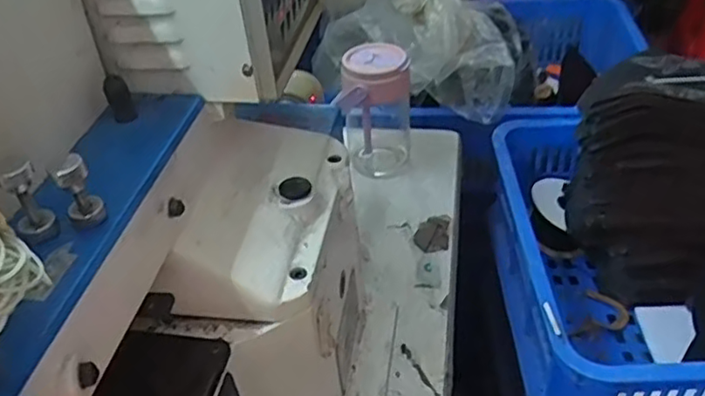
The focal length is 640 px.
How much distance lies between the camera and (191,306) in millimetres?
412

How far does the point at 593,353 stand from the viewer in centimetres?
76.2

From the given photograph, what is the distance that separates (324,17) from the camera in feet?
3.943

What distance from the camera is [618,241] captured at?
0.767 m

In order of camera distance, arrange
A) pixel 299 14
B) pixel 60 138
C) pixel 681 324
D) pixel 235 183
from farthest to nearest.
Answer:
pixel 681 324 > pixel 299 14 > pixel 235 183 > pixel 60 138

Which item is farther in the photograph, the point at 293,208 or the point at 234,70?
the point at 293,208

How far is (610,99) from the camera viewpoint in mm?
738

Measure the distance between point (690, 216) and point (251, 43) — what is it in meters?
0.559

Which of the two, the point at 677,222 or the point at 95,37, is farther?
the point at 677,222

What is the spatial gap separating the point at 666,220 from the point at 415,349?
0.339m

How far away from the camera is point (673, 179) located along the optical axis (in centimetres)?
70.3

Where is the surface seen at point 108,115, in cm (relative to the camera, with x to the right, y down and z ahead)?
(-15.7, -5.3, 41.0)

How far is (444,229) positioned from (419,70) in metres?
0.246

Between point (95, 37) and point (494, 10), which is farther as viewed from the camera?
point (494, 10)

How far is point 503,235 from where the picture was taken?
2.816 ft

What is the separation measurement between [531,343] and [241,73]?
0.491 m

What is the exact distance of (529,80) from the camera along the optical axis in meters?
0.959

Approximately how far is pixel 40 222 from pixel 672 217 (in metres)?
0.655

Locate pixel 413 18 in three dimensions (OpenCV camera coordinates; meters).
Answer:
(0.082, -0.242, 0.857)

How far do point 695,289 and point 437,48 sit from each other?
17.11 inches

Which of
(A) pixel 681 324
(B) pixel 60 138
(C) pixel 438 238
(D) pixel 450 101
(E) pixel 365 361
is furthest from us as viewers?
(D) pixel 450 101

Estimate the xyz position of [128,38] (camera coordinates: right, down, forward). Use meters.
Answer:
(-0.142, -0.101, 0.404)

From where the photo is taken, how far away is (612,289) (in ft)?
2.647
